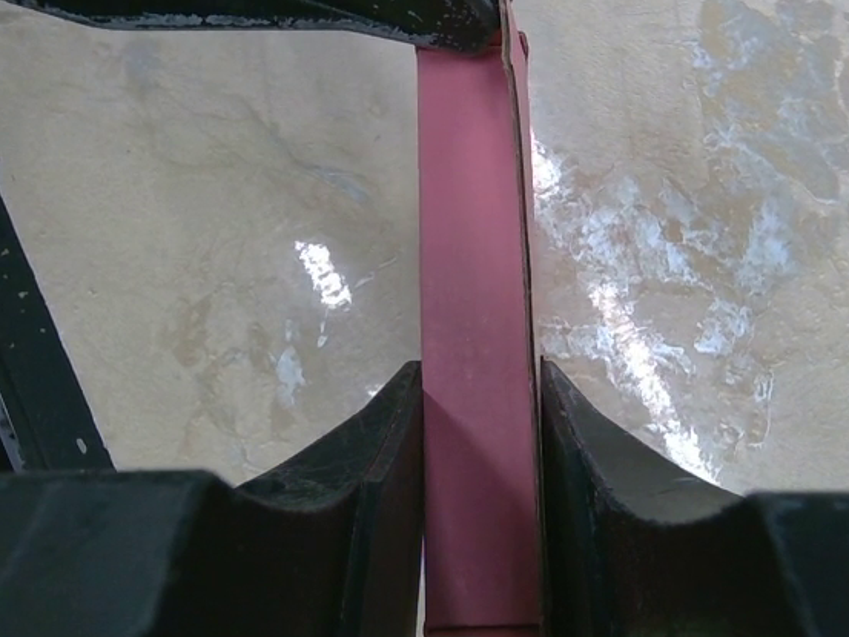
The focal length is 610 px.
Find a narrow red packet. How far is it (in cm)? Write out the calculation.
Pixel: (473, 129)
Endpoints: (421, 312), (530, 311)
Apparent size = √((530 - 421)² + (312 - 311)²) = 109 px
True size ≈ 2.3 cm
Distance from the camera = focal length · true size / apparent size = 610 · 2.3 / 109 = 12.9 cm
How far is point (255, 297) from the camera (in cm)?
21.6
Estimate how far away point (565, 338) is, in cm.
20.6
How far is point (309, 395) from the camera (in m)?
0.211
